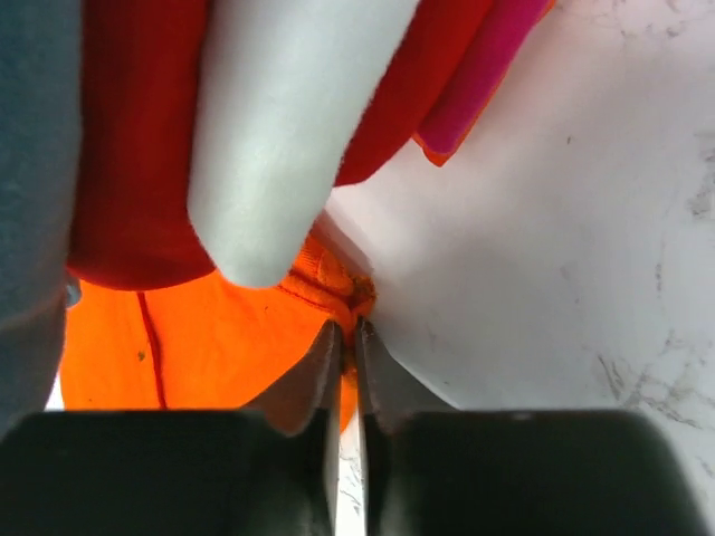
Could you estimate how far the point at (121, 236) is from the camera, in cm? 6.8
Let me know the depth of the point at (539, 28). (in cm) 10.4
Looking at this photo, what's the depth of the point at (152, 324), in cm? 23.1
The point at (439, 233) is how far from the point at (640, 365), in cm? 6.0
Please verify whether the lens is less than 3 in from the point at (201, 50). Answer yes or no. Yes.
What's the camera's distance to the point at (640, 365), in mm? 98
